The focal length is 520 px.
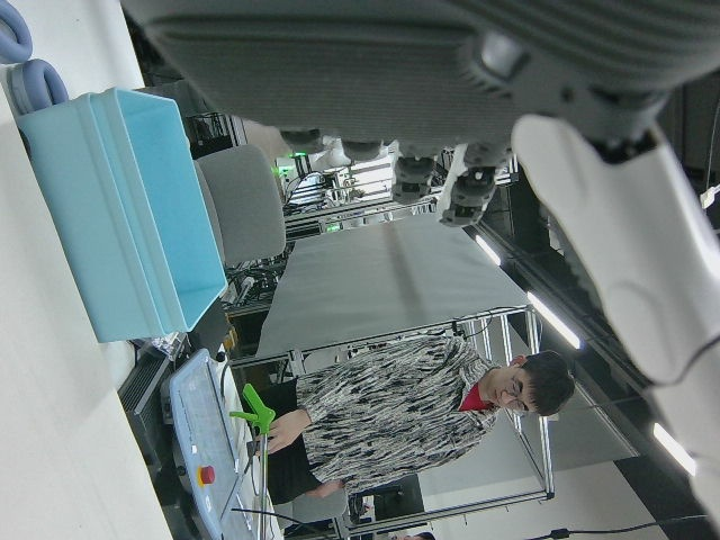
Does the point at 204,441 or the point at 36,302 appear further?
the point at 204,441

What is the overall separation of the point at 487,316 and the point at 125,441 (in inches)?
81.96

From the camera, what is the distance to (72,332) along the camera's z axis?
0.639m

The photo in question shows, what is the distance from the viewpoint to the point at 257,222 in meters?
1.913

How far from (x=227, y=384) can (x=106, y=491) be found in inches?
26.14

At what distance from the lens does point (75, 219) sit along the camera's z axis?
64.8 cm

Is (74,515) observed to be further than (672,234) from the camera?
Yes

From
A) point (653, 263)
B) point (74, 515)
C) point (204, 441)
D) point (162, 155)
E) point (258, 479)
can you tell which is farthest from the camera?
point (258, 479)

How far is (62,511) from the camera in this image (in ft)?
1.830

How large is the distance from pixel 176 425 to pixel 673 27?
0.897 m

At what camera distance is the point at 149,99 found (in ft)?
2.390

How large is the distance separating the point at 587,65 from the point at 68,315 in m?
0.688

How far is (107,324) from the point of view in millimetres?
688

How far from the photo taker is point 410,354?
1917 mm

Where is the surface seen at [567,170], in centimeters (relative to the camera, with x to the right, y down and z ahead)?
(4.3, -2.0, 10.8)

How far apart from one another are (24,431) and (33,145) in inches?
13.14

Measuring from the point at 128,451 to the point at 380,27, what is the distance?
0.761 metres

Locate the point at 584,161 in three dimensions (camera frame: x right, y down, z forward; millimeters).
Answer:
(46, -22, 107)

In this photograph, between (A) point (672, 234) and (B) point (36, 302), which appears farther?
(B) point (36, 302)

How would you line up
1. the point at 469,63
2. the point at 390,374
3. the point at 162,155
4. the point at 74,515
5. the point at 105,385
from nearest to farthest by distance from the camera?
the point at 469,63 → the point at 74,515 → the point at 105,385 → the point at 162,155 → the point at 390,374

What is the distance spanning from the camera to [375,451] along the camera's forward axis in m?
1.838

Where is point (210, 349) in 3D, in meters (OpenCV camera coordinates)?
(-0.330, 0.178, 1.137)

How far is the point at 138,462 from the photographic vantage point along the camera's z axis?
73.0cm
